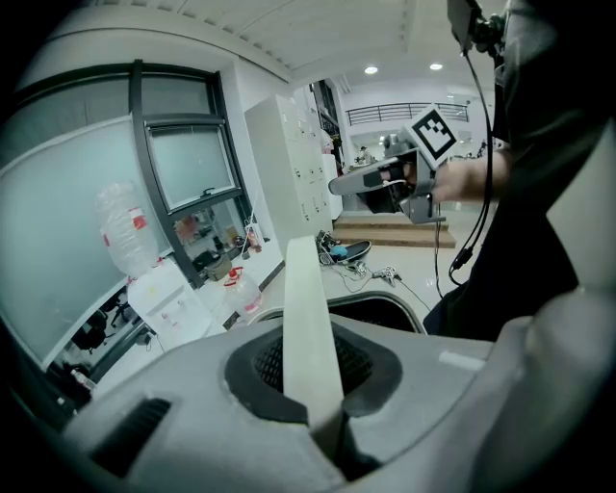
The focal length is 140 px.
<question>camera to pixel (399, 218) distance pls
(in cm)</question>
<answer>208.5</answer>
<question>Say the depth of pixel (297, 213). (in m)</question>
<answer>1.449</answer>
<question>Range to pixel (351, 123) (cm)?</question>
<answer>570.1</answer>
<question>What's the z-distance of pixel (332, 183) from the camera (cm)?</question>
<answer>19.3</answer>
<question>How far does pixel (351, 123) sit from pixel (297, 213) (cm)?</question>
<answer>735.7</answer>
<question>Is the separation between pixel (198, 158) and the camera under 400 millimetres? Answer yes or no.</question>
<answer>no</answer>
